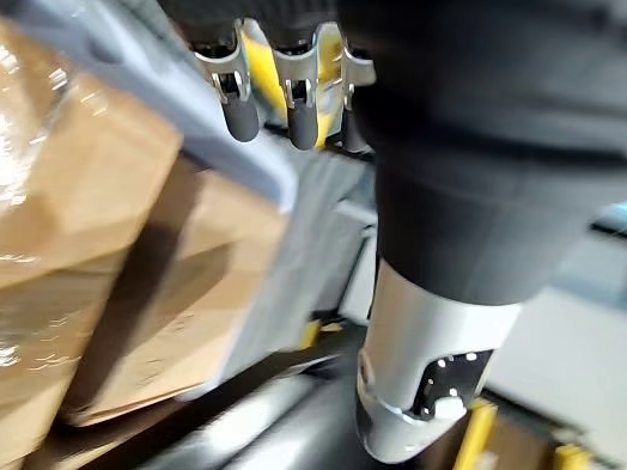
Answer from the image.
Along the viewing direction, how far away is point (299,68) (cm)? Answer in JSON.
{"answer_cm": 15.0}
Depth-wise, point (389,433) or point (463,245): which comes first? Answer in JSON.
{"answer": "point (463,245)"}
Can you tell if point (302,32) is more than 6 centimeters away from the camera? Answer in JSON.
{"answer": true}
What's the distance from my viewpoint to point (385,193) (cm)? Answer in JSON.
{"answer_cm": 7.3}
